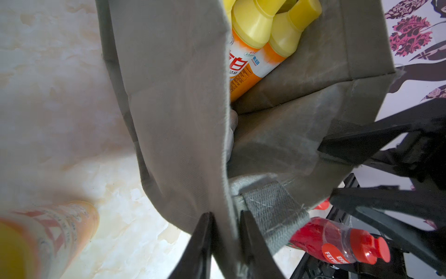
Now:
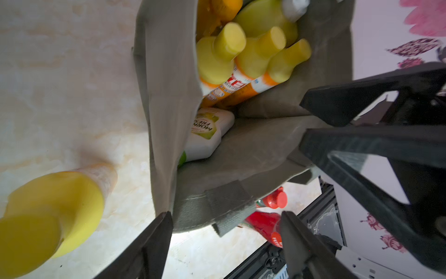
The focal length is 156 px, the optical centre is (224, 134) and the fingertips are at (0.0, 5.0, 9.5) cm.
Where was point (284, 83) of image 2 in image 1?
[291, 57]
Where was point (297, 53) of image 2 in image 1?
[306, 9]
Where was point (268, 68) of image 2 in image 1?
[271, 36]
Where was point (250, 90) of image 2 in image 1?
[250, 75]
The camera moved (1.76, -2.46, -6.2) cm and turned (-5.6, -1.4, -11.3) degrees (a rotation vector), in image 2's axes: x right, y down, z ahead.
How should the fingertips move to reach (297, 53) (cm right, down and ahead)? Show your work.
In image 1: (306, 9)
Lens distortion: small
Without the rotation = (306, 9) rotated by (5.6, 1.4, 11.3) degrees = (345, 1)
Shift in y = 1 - 53 = -52 px
Pixels from centre = 1 - 134 = -133 px
Depth = (focal length * move down - pixels from centre * move ahead) / shift = (156 * (-2.46) - (-133) * (-6.2)) / (-52) = (-383.76 - 824.6) / (-52) = -1208.36 / (-52) = 23.2 cm
Right of the camera ~ 10.8 cm
Down from the camera ~ -11.2 cm
From the fingertips = (right, down, depth) - fingertips = (10.8, -11.2, 23.2) - (0.0, 5.0, 9.5) = (10.8, -16.2, 13.7) cm
Between the fingers? no
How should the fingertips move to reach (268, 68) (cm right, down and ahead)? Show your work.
In image 1: (271, 36)
Lens distortion: small
Without the rotation = (271, 36) rotated by (5.6, 1.4, 11.3) degrees = (300, 25)
Shift in y = 25 - 68 = -43 px
Pixels from centre = 25 - 134 = -109 px
Depth = (focal length * move down - pixels from centre * move ahead) / shift = (156 * (-2.46) - (-109) * (-6.2)) / (-43) = (-383.76 - 675.8) / (-43) = -1059.56 / (-43) = 24.6 cm
Right of the camera ~ 6.9 cm
Down from the camera ~ -9.7 cm
From the fingertips = (right, down, depth) - fingertips = (6.9, -9.7, 24.6) - (0.0, 5.0, 9.5) = (6.9, -14.7, 15.1) cm
Between the fingers? no
